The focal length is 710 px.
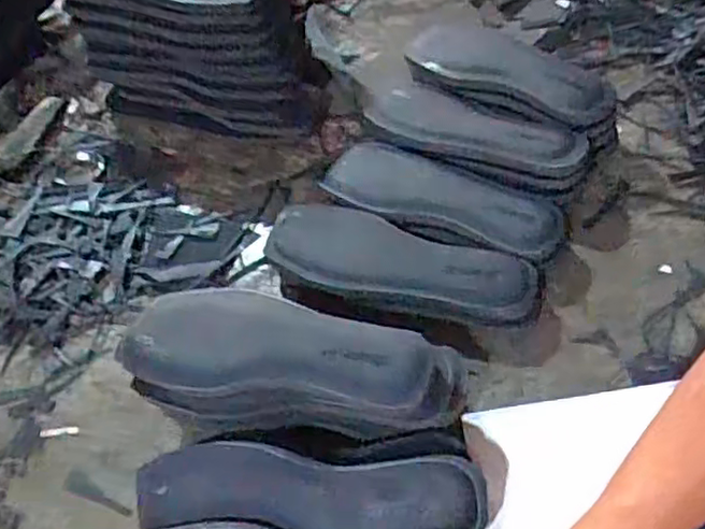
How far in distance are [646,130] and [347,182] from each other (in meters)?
0.33

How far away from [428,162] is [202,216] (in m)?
0.24

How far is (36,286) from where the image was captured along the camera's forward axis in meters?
0.72

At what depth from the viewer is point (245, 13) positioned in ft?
2.43

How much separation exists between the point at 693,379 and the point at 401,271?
0.997ft

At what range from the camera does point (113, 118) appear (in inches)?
35.28

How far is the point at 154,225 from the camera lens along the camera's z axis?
0.76m

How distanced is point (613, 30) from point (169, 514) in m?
0.71

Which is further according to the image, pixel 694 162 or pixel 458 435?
pixel 694 162

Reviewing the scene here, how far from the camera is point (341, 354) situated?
52.8cm

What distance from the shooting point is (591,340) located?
59.1cm

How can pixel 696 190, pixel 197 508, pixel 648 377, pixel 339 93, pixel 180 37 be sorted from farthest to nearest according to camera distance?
1. pixel 339 93
2. pixel 180 37
3. pixel 696 190
4. pixel 648 377
5. pixel 197 508

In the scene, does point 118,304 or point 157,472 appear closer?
point 157,472

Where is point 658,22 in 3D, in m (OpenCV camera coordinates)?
(0.369, -0.292, 0.831)

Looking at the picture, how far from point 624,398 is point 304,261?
299 mm

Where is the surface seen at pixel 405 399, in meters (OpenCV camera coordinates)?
(0.039, 0.097, 0.508)

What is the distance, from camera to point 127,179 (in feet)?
2.69

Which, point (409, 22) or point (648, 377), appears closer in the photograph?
point (648, 377)

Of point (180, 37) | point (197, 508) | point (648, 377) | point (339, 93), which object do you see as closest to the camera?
point (197, 508)

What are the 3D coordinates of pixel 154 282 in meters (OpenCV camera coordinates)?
(-0.192, 0.017, 0.712)

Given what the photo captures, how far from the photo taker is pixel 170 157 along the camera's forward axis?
84.8 cm

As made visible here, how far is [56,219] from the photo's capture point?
2.555 ft

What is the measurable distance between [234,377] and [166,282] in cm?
21.3
